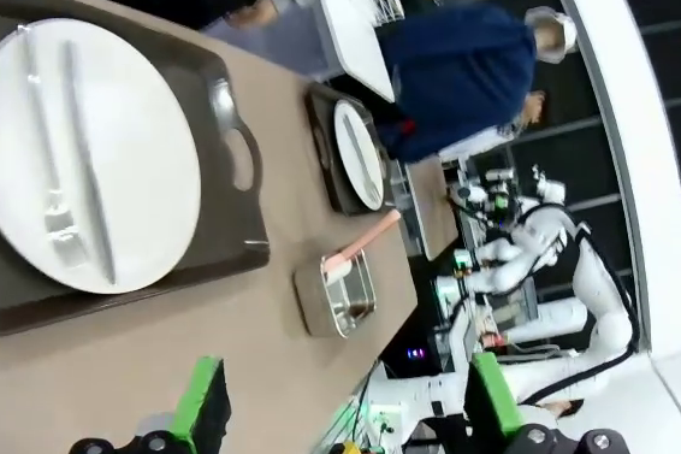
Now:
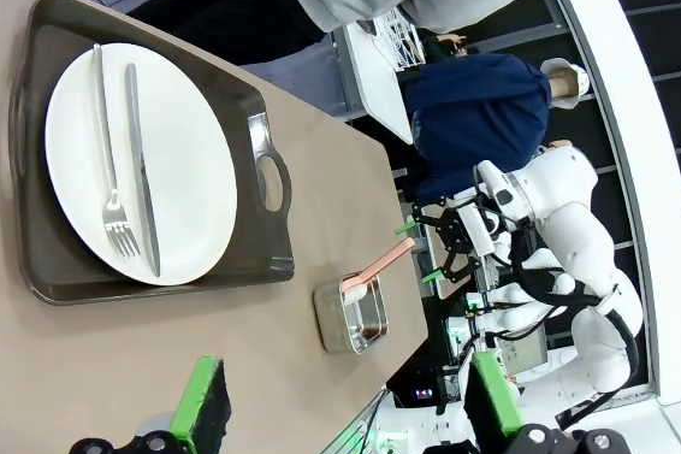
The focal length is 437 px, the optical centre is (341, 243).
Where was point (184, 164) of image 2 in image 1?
[137, 149]
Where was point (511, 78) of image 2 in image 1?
[495, 30]
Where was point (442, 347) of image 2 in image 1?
[432, 309]
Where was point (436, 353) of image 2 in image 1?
[426, 315]
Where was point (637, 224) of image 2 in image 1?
[624, 177]
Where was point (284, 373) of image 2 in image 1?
[266, 367]
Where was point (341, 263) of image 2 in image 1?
[322, 237]
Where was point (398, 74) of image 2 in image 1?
[377, 29]
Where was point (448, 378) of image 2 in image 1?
[438, 337]
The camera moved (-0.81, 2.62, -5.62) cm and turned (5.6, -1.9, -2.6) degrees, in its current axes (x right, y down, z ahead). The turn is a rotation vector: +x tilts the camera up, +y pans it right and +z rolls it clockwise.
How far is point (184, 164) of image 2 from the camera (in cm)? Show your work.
Match in image 1: (137, 149)
Lens distortion: too large to triangulate
Depth by eye ~ 46.0 cm
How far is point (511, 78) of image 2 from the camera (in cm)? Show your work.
Match in image 1: (495, 30)
Lens distortion: too large to triangulate
Depth by eye ~ 181.2 cm
